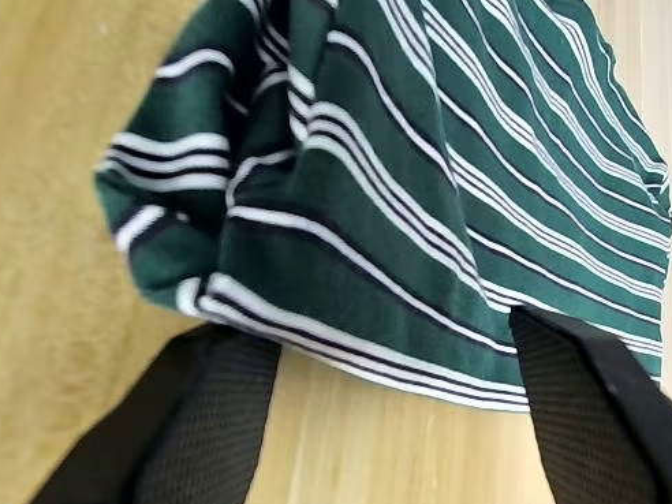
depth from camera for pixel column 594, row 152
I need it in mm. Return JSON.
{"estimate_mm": 261}
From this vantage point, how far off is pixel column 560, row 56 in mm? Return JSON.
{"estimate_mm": 240}
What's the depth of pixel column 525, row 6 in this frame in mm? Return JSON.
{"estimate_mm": 224}
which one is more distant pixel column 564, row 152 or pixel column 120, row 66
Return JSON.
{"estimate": "pixel column 564, row 152"}
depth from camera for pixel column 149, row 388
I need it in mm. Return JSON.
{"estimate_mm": 63}
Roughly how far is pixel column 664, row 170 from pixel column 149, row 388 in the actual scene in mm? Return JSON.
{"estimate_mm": 385}
